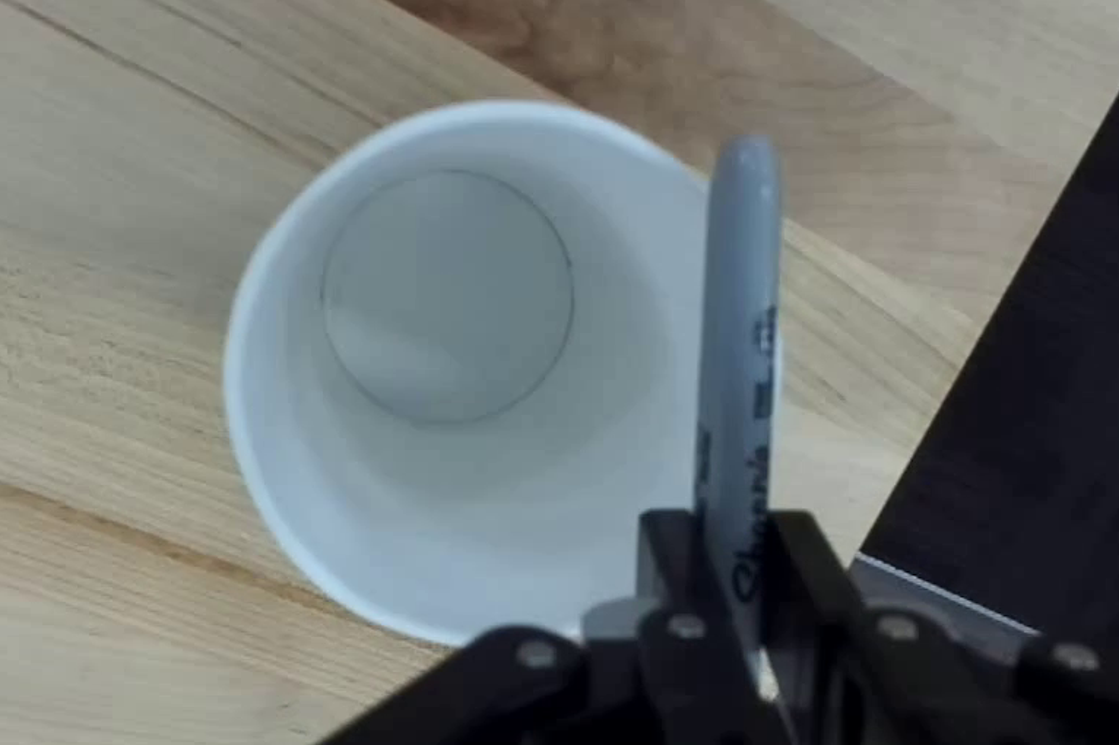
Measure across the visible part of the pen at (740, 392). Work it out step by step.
Real size ≈ 1.1 cm
Opposite edges: (699, 390), (776, 394)
Size in pixels = √((776 - 699)² + (394 - 390)²) = 77 px
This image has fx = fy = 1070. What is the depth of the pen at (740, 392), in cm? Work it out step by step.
Distance from the camera = focal length × real size / size in pixels = 1070 × 1.1 / 77 = 15.3 cm
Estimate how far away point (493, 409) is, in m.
0.272
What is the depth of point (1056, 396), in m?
1.320
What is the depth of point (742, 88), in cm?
27.0
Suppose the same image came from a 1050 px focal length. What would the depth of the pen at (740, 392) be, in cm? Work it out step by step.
Distance from the camera = focal length × real size / size in pixels = 1050 × 1.1 / 77 = 15.0 cm
